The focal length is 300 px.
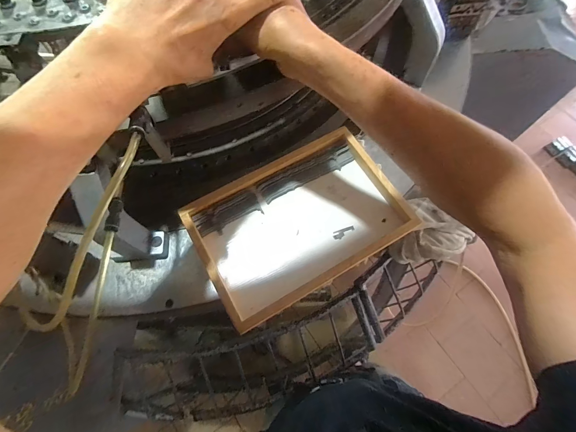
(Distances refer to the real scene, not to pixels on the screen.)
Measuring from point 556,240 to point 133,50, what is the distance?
360 millimetres

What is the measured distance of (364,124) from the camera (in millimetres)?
289

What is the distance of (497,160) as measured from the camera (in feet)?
0.810

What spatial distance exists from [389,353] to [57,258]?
1.587m

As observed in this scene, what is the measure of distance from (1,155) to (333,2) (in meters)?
0.376

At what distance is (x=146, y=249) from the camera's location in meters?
0.428

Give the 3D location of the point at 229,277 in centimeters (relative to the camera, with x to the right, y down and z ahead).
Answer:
(-8.5, 8.9, 43.4)

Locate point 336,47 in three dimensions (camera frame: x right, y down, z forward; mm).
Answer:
(42, -148, 263)

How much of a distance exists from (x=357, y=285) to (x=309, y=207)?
25.7cm

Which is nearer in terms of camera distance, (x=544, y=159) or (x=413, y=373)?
(x=413, y=373)

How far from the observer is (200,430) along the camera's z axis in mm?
1460

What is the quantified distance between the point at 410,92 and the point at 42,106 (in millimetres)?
272

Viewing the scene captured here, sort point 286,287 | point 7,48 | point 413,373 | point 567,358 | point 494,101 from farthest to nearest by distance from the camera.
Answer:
point 413,373, point 494,101, point 286,287, point 7,48, point 567,358

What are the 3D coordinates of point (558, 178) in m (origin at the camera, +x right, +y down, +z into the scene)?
(1.805, -0.252, 1.997)

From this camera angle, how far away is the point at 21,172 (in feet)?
0.585

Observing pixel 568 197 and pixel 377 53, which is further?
pixel 568 197

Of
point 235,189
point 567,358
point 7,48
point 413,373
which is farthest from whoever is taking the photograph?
point 413,373

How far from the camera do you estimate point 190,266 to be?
456 mm

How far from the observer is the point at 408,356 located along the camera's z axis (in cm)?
155.9

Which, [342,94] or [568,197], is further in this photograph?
[568,197]

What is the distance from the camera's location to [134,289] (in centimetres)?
43.2

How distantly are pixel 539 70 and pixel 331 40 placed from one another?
2.220ft

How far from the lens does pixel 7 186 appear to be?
173 millimetres
